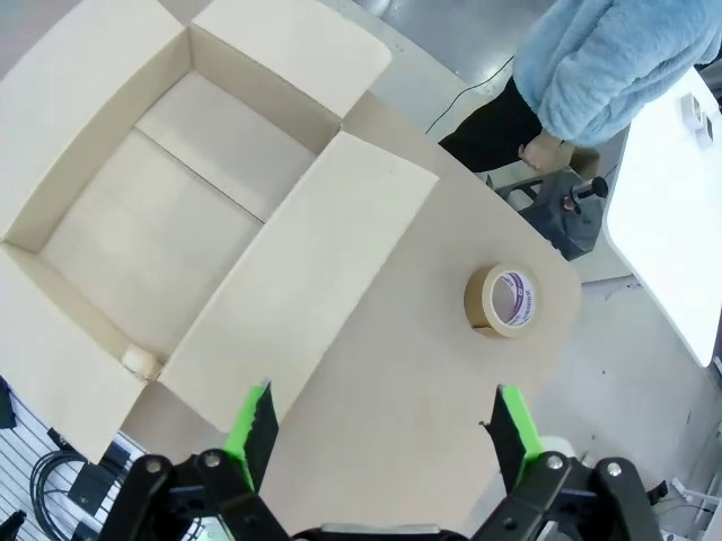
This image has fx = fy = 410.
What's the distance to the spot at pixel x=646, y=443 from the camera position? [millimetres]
1834
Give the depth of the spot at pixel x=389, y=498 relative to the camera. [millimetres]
511
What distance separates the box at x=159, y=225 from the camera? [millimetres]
467
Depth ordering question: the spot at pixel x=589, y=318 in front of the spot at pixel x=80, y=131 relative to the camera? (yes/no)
no
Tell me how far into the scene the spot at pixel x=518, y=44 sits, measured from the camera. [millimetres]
1862
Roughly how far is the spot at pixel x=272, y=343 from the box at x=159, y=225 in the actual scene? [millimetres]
227
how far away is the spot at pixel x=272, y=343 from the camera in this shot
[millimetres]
391
